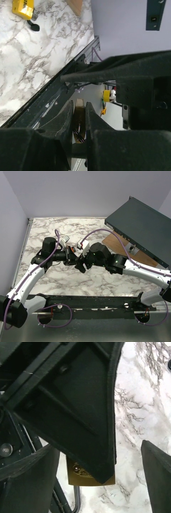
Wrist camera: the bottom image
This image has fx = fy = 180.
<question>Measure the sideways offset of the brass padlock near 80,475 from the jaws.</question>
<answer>Just about 0.015 meters left.</answer>
